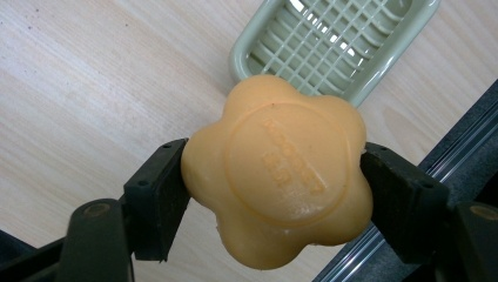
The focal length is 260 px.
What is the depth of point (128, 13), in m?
0.17
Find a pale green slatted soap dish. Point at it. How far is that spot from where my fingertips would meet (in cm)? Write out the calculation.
Where the fingertips would meet: pixel (268, 155), depth ≈ 11.2 cm
Pale green slatted soap dish: pixel (329, 44), depth ≈ 18.0 cm
Forward = object depth − fingertip depth = 18.0 − 11.2 = 6.8 cm
Right of the fingertips ≈ 4.8 cm
Down from the fingertips ≈ -7.5 cm
Distance = √(forward² + right² + down²) = √(6.8² + 4.8² + (-7.5)²) = 11.2 cm
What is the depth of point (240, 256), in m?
0.08
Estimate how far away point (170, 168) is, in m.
0.08
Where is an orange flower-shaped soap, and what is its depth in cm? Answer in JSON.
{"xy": [271, 173], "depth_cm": 7.1}
